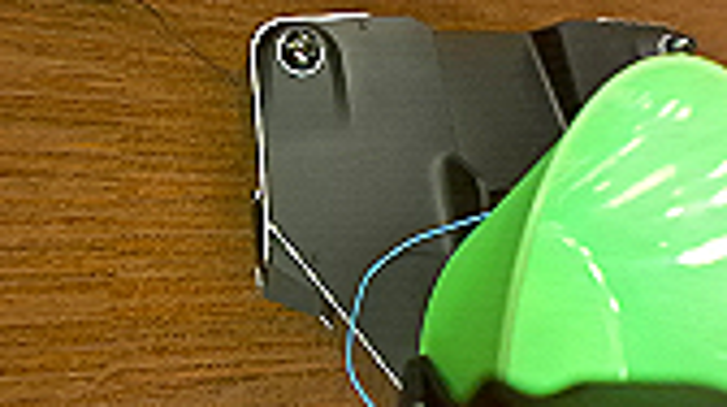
Is the point at (599, 114) or is the point at (36, 153) the farther one from the camera?
the point at (36, 153)
Distance of the point at (131, 313) from the lens? (in millimeters) Roughly is fine.
655 mm
What's the distance from my viewpoint to the point at (421, 127)? (in millimeters) Roughly is fine.
463 mm
Along the viewing direction, how far away is the point at (495, 257)? (in millimeters) Roughly is fine.
125 mm
I want to know how far the point at (599, 114) is from the point at (36, 153). (in millimeters) Roughly is fine.
775 mm
